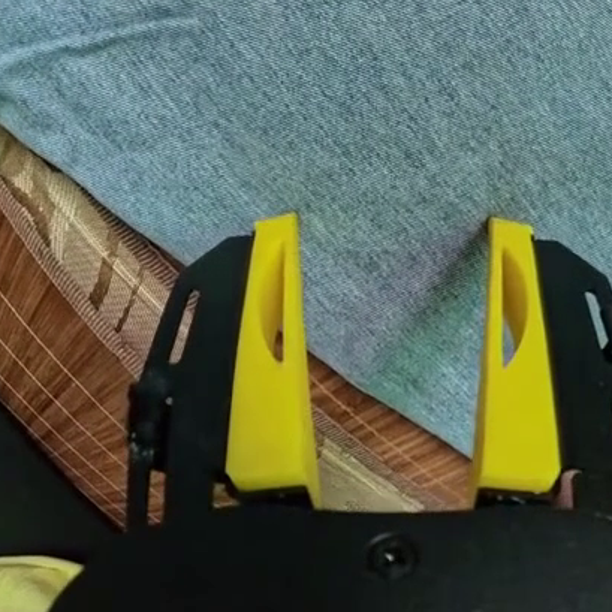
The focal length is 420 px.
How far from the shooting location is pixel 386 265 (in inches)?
7.68

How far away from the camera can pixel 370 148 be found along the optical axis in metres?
0.169

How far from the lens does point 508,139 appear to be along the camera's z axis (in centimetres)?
15.2

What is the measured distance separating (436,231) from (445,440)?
0.141m

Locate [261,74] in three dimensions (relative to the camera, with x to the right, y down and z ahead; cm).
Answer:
(-2.3, -9.7, 16.2)

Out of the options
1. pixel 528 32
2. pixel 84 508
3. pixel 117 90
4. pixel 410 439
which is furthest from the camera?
pixel 84 508

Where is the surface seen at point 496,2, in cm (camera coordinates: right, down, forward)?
(7.1, -12.0, 12.3)

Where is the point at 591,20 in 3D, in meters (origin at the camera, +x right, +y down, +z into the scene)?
(0.113, -0.116, 0.115)

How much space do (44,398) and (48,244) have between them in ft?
0.560

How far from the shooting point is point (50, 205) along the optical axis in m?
0.228

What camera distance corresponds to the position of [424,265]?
19.1cm

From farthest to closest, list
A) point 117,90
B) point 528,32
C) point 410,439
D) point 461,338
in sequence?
point 410,439
point 461,338
point 117,90
point 528,32

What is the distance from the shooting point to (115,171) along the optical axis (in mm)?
197

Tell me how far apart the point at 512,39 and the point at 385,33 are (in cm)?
5.3

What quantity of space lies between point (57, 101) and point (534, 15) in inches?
9.16

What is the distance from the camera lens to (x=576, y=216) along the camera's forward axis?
162 mm

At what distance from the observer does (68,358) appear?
0.957ft

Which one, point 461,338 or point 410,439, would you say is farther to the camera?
point 410,439

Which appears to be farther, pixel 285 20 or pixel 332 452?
pixel 332 452

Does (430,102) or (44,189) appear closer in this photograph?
(430,102)

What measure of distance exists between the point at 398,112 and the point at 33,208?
223mm

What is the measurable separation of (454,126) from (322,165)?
0.198ft

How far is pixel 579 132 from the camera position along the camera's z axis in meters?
0.141
